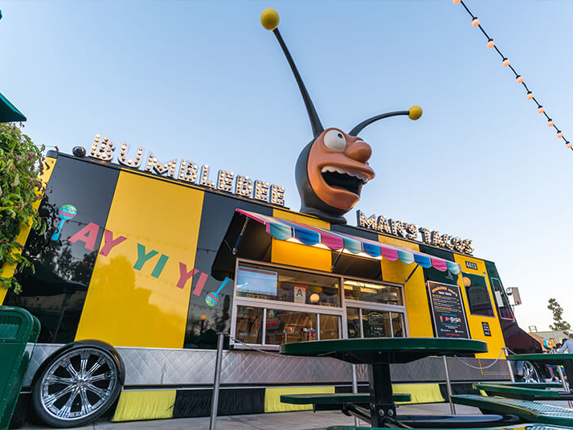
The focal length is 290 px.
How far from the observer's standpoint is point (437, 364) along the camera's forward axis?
603 centimetres

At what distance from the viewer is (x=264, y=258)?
5.29 meters

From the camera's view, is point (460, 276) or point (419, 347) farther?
point (460, 276)

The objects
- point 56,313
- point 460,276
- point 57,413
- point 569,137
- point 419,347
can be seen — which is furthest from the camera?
point 460,276

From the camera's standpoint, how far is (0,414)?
2.28 m

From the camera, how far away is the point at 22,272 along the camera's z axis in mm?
3535

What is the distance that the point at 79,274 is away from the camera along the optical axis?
383 cm

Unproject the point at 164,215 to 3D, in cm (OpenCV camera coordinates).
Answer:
(-195, 1, 468)

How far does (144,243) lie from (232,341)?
1.99m

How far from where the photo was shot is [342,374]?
5.03 metres

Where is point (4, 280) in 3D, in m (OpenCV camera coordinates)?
(-3.13, 0.73, 3.29)

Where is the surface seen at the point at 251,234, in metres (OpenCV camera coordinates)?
(-0.59, 0.32, 4.92)

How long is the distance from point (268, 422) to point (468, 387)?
5.07 m

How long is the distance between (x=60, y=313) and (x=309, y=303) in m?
3.75

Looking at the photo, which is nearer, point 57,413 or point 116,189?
point 57,413

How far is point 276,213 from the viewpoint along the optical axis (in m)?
5.71

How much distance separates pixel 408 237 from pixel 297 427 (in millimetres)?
5871

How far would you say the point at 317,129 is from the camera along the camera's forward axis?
6.64 metres

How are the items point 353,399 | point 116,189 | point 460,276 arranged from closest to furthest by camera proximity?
point 353,399
point 116,189
point 460,276

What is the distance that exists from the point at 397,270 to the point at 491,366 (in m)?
3.18

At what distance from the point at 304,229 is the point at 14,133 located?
3.68 m

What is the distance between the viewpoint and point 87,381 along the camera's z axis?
3.22 metres
